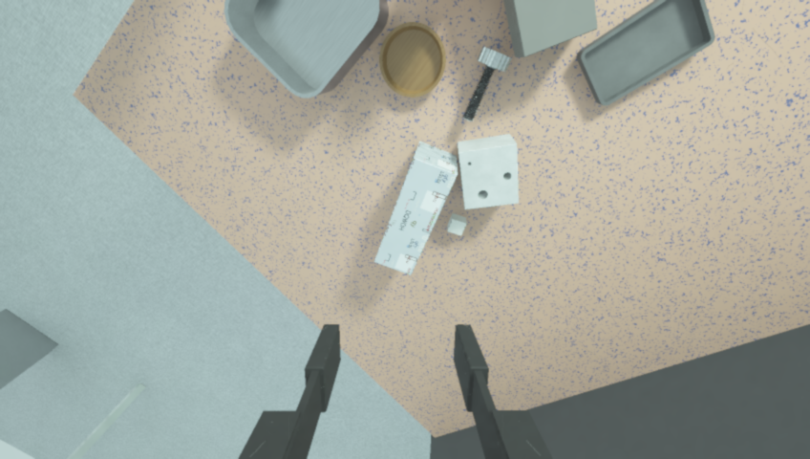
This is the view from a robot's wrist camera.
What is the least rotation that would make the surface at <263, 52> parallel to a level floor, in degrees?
89 degrees

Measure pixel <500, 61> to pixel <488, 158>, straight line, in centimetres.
11 cm

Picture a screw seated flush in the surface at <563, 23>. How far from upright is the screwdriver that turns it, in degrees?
0 degrees

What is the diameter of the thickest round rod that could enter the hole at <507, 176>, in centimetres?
1 cm

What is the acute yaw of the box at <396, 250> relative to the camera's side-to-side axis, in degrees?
70 degrees

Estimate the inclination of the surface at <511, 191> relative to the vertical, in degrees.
90 degrees

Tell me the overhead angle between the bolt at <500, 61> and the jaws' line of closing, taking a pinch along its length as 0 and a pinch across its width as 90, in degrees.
71 degrees

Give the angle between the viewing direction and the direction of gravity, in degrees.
29 degrees

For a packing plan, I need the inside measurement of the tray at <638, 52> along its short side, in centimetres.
7 cm

